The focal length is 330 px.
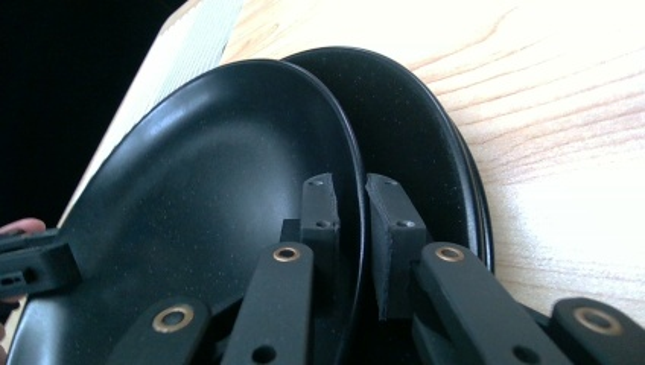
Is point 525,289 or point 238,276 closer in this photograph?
point 525,289

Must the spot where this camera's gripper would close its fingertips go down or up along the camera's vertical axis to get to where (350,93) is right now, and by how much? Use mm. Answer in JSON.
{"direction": "up", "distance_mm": 42}

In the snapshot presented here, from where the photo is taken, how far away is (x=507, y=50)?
0.139 metres

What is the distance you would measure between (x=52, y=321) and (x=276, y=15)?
0.287 metres

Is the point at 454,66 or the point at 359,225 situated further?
the point at 454,66

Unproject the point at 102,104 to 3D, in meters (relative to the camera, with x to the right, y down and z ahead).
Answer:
(-0.499, -0.178, 0.748)

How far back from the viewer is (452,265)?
0.211 ft

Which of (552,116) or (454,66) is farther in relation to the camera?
(454,66)

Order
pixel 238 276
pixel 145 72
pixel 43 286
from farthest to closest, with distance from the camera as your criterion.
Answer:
pixel 145 72 > pixel 43 286 > pixel 238 276

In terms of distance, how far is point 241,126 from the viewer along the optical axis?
18.4cm

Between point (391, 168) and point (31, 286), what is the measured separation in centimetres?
20.5

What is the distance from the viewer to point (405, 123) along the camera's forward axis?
0.325ft

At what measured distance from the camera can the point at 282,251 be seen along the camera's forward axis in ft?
0.227

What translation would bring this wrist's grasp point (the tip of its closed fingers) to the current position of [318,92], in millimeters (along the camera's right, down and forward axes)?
(-10, -41, 14)

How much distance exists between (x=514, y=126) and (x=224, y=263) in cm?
13.8

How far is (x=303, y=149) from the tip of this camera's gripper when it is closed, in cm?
4.1

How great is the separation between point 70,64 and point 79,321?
0.723 m

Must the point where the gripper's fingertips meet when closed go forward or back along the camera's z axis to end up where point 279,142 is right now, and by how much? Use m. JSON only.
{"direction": "forward", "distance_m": 0.051}

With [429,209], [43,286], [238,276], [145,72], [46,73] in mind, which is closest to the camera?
[429,209]

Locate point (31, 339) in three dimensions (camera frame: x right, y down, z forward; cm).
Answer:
(-15.9, 8.7, 18.1)

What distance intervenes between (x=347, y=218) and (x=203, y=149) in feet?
0.432

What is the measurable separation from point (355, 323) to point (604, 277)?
71mm

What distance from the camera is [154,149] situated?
20.9 centimetres

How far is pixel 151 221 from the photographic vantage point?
0.198 metres

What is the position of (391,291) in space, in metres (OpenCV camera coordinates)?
(0.016, 0.025, 0.075)

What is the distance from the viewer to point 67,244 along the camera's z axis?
0.607 ft

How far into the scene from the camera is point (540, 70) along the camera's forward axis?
12.6 cm
